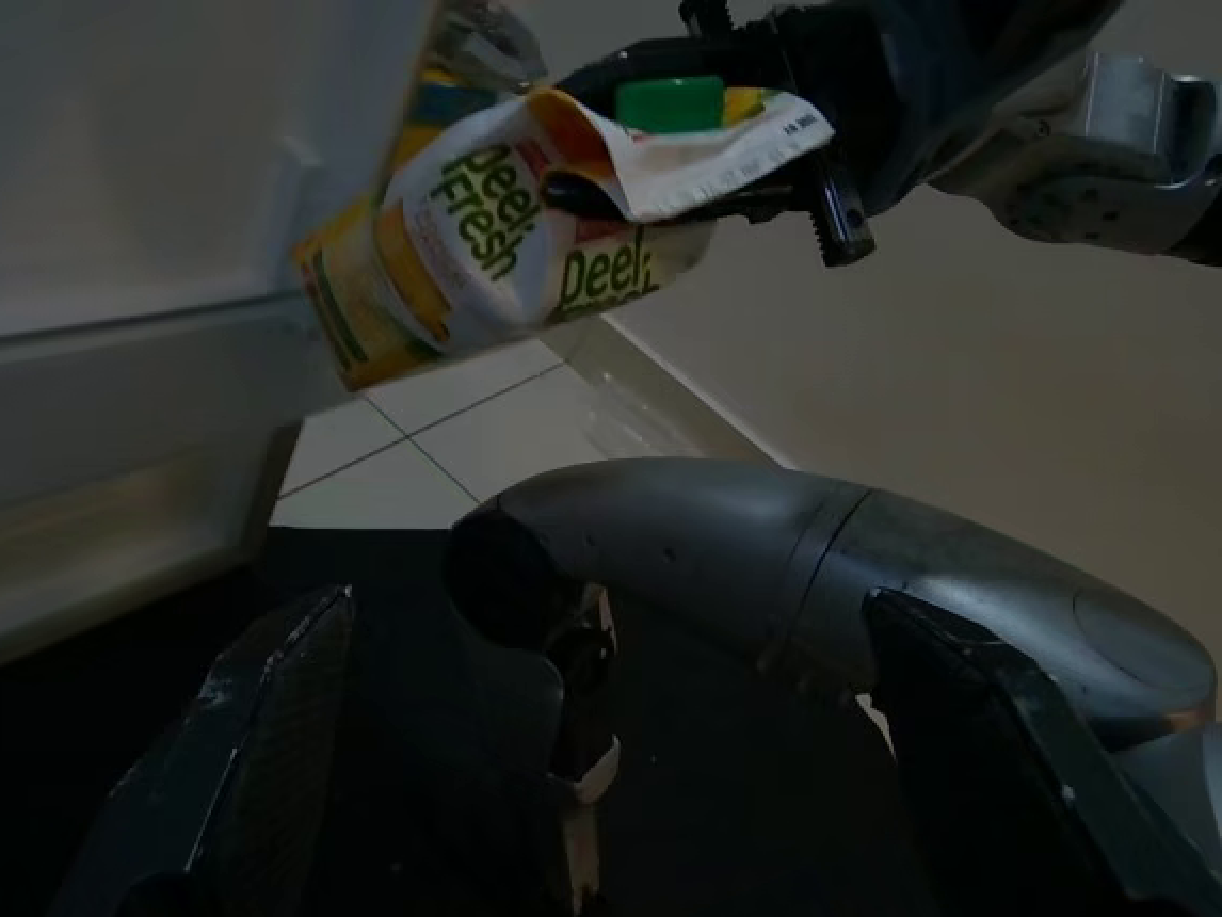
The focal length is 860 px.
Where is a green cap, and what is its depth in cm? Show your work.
Pixel: (660, 105)
Opposite edges: (617, 105), (721, 105)
Span in pixels = 721 - 617 = 104 px
Physical span: about 2.9 cm
Depth = focal length * physical span / span in pixels = 860 * 2.9 / 104 = 24.0 cm
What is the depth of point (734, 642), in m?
0.435
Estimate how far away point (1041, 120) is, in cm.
30.7
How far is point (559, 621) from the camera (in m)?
0.527
